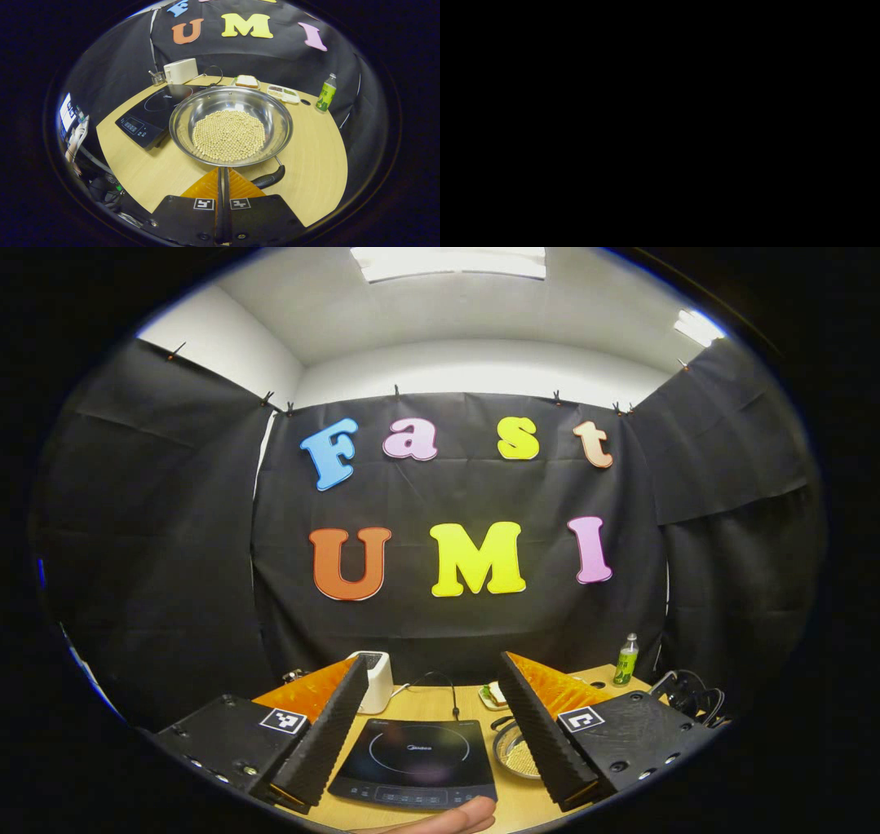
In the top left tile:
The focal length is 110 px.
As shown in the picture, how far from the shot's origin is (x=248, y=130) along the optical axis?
27.5 centimetres

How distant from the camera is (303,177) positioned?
0.170 m

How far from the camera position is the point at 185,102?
0.928 feet

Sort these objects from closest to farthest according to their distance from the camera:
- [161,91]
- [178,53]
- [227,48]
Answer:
[161,91], [227,48], [178,53]

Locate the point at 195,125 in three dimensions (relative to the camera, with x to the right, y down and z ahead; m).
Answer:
(-0.068, -0.003, 0.291)

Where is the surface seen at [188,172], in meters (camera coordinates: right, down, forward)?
(-0.072, 0.116, 0.214)

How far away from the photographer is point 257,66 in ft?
2.066

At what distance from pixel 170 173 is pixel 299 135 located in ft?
1.183

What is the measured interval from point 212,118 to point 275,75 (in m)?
0.628

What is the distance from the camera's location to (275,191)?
0.163m

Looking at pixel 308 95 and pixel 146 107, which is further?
pixel 308 95

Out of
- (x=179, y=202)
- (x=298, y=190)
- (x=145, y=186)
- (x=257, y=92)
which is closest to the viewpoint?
(x=179, y=202)

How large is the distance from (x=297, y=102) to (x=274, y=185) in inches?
15.83

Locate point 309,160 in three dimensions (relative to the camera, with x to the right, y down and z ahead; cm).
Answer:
(22.3, 9.7, 19.9)

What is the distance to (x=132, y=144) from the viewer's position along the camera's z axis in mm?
275

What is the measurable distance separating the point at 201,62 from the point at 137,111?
662mm

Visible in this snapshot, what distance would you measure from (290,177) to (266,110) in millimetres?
206

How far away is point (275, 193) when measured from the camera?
15.9cm

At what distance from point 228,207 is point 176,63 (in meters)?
0.698

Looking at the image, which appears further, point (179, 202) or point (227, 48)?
point (227, 48)

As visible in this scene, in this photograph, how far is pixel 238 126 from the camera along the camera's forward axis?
11.25 inches

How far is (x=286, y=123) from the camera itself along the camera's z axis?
8.49 inches

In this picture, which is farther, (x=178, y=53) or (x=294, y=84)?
(x=178, y=53)
